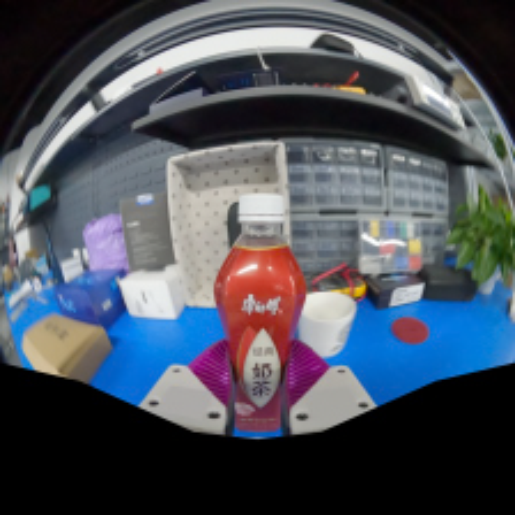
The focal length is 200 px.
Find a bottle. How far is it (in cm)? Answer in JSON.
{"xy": [260, 288], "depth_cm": 9.1}
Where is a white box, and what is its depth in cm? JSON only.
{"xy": [157, 293], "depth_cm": 40.1}
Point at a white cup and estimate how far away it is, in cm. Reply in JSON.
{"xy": [318, 329], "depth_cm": 24.9}
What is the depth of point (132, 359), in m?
0.274
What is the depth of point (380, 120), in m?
0.338
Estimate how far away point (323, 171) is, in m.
0.436
